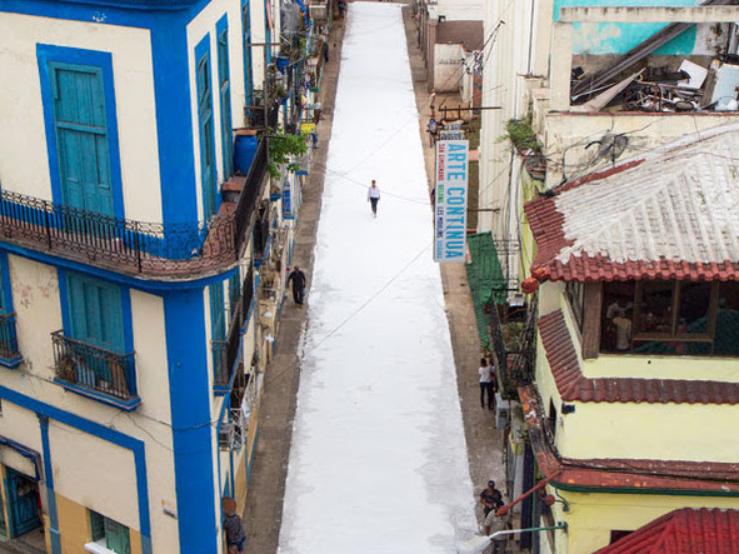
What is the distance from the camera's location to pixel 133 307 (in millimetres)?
23685

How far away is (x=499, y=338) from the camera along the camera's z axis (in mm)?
27612

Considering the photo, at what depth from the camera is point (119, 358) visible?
78.7ft

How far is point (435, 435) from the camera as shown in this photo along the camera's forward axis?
33097 millimetres

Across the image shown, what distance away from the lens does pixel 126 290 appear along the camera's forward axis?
23.5m

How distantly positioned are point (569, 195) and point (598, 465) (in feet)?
18.2

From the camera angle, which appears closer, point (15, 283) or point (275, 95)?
point (15, 283)

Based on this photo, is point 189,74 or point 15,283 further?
point 15,283

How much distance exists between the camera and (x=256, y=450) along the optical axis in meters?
32.5

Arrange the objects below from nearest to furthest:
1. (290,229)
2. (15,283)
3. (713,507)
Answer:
(713,507), (15,283), (290,229)

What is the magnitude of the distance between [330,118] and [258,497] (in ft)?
119

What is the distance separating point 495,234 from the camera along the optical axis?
128 feet

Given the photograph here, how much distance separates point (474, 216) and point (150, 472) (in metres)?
26.1

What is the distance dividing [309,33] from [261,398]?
22777 millimetres

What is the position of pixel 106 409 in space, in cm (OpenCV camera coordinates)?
(-552, 279, 2511)

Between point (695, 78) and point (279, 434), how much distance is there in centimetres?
1473

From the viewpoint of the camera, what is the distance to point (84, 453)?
1032 inches

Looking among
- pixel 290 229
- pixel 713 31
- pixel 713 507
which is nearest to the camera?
pixel 713 507

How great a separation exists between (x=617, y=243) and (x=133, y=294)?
9427 mm

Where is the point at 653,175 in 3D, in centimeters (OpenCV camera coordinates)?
(538, -192, 2266)

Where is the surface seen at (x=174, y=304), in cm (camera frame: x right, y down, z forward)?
(-379, 53, 2320)

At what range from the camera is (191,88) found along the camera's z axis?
2184 centimetres

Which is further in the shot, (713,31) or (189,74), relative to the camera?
(713,31)
